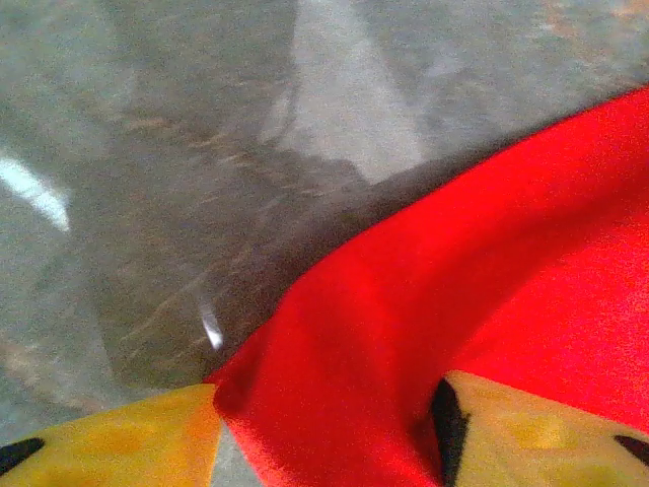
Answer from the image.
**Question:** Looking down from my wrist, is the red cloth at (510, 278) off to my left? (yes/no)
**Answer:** No

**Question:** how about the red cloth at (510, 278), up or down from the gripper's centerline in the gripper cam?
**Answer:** Go up to aim at the red cloth at (510, 278).

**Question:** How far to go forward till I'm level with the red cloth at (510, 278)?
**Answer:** 0.012 metres or so.

